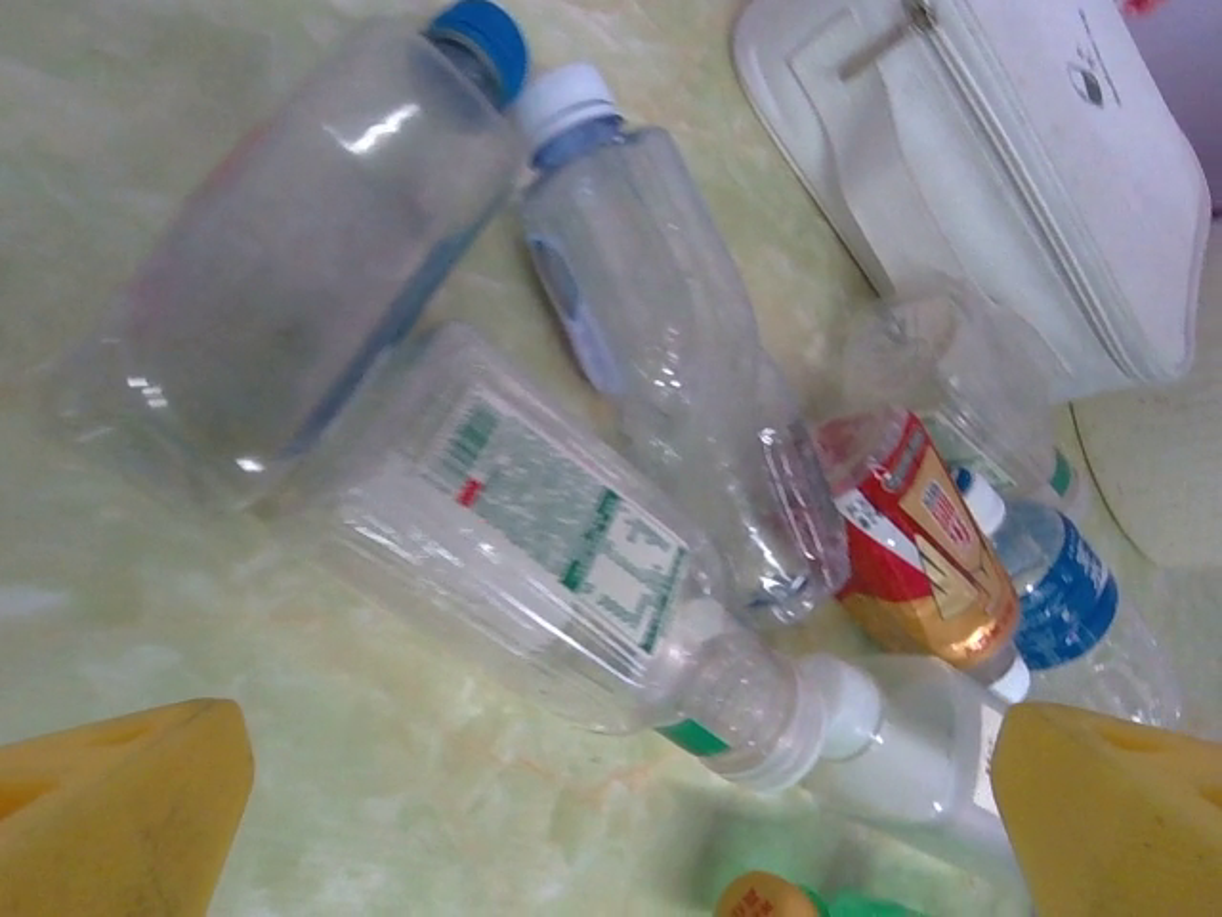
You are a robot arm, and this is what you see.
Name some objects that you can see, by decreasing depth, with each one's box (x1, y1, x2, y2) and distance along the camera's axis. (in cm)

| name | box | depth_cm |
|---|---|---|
| clear plastic bottle | [957, 470, 1182, 728] | 31.2 |
| water bottle blue label | [1016, 520, 1119, 671] | 30.6 |
| white zipper case | [733, 0, 1211, 401] | 29.6 |
| clear plastic bottle | [840, 281, 1090, 518] | 29.3 |
| clear plastic bottle | [817, 409, 1027, 701] | 26.2 |
| water bottle blue label | [529, 237, 626, 395] | 23.3 |
| clear plastic bottle | [516, 65, 848, 627] | 22.0 |
| white plastic bottle | [277, 325, 1010, 862] | 15.5 |
| clear plastic bottle | [262, 323, 741, 732] | 15.3 |
| clear plastic bottle | [52, 0, 527, 508] | 14.8 |

